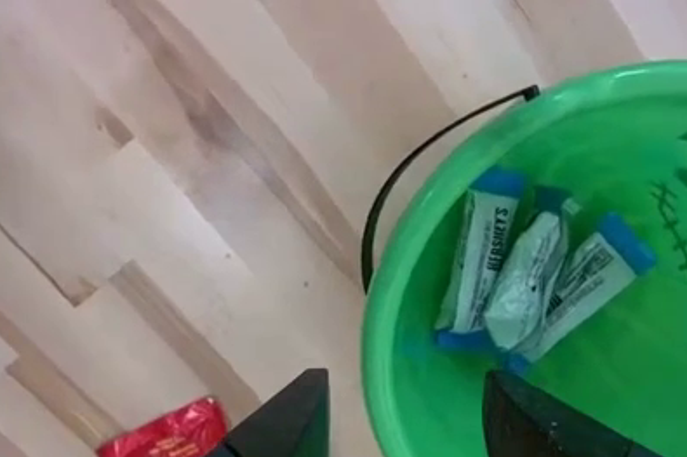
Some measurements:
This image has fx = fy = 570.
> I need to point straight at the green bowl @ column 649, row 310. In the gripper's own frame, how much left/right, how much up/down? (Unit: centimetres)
Right: 12.5cm, down: 4.2cm
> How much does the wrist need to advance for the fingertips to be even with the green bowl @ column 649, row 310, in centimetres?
15.9cm
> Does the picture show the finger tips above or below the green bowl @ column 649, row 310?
Below
